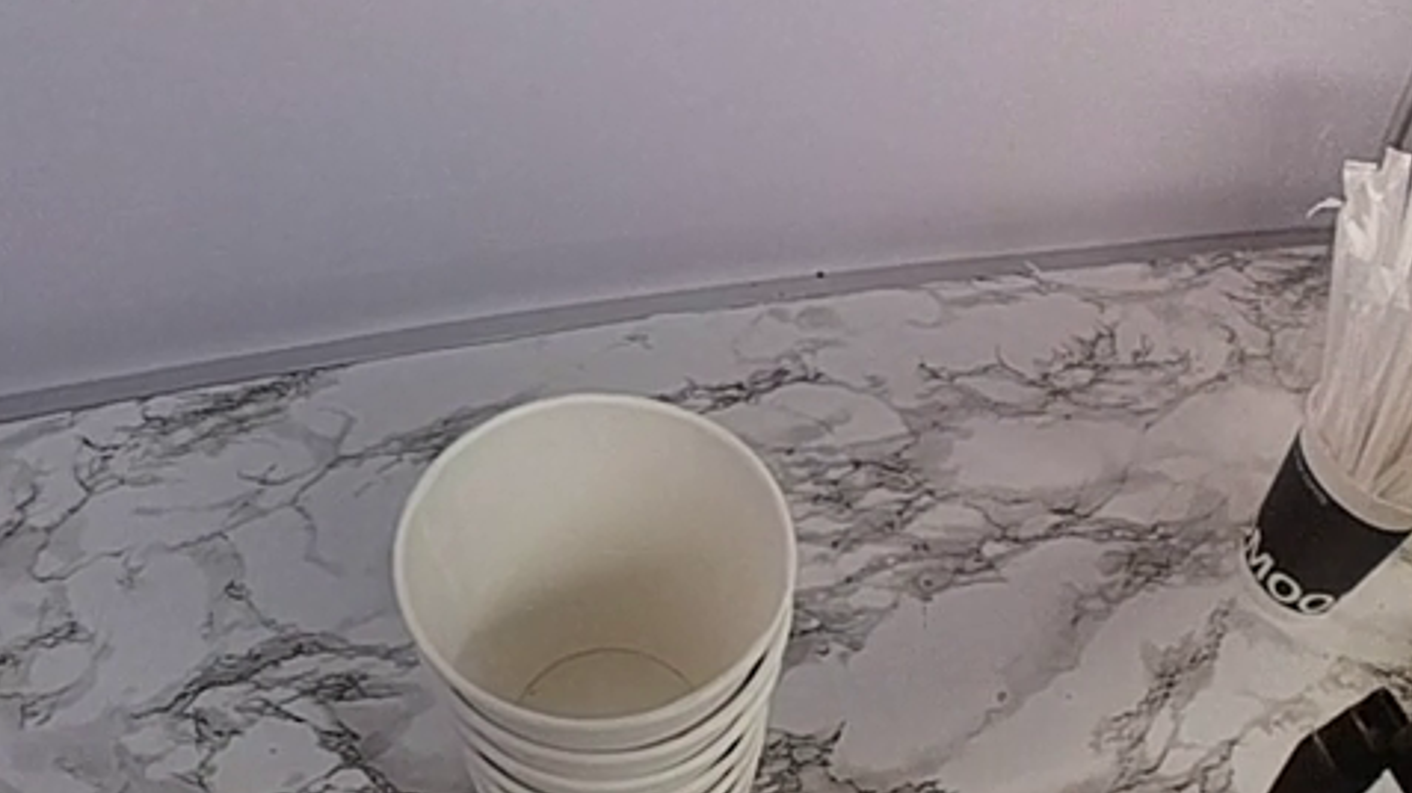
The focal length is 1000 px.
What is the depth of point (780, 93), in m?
0.540
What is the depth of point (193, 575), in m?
0.465
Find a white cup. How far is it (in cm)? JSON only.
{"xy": [596, 548], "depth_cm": 27.4}
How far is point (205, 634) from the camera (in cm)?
44.2
